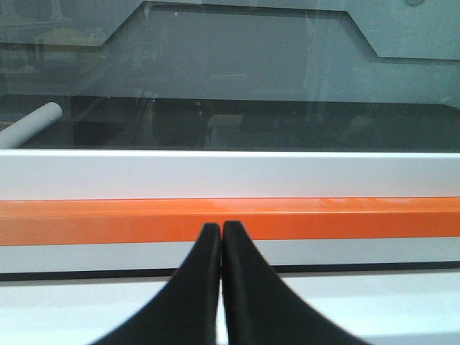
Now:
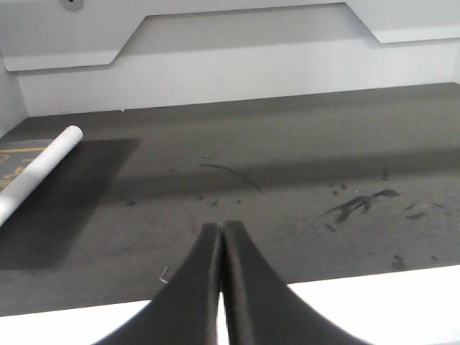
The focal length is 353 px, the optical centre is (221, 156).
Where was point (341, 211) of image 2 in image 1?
hidden
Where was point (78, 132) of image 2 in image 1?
[57, 109]
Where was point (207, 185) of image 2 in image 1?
hidden
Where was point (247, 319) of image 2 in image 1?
on the gripper
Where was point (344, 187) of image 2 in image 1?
hidden
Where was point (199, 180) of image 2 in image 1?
hidden
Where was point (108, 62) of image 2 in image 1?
[99, 45]
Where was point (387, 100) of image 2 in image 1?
[381, 113]
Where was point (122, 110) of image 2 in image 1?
[108, 97]
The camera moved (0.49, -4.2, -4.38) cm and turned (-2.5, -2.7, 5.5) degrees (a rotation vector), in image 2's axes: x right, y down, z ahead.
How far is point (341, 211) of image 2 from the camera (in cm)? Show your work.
Same point in image 1: hidden, so can't triangulate
Estimated depth: about 47.3 cm
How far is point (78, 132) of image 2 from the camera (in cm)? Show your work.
Same point in image 1: (57, 109)
Lens distortion: small
With the camera's turn undone = (57, 109) rotated by (2.5, 2.7, -5.5) degrees = (72, 109)
Disparity in y = 109 - 132 = -23 px
Pixels from centre = 109 - 156 = -47 px
Depth = (focal length * move down - pixels from centre * move ahead) / disparity = (353 * (-4.2) - (-47) * (-4.38)) / (-23) = (-1482.6 - 205.86) / (-23) = -1688.46 / (-23) = 73.4 cm
